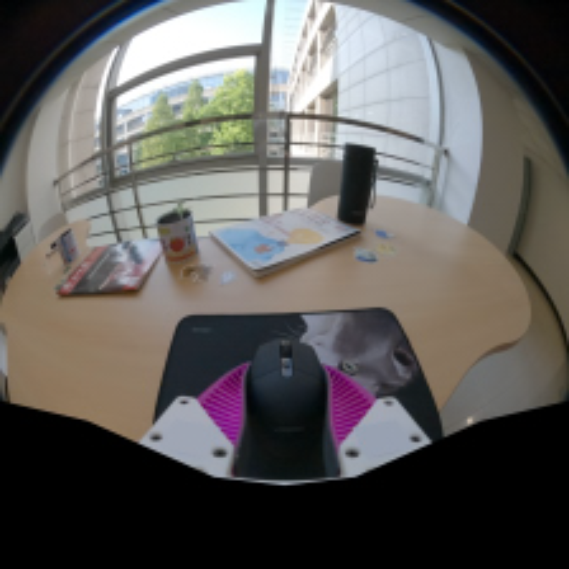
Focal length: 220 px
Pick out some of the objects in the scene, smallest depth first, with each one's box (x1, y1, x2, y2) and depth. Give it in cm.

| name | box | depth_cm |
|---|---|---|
| black mouse pad | [155, 307, 442, 442] | 24.8 |
| small sticker | [180, 264, 213, 282] | 36.3 |
| red magazine | [58, 239, 163, 297] | 36.6 |
| white book | [211, 208, 361, 277] | 42.1 |
| small sticker | [353, 249, 378, 262] | 42.4 |
| small sticker | [376, 244, 396, 257] | 44.7 |
| black cylindrical speaker | [338, 145, 376, 224] | 45.0 |
| gray chair | [307, 160, 343, 206] | 113.4 |

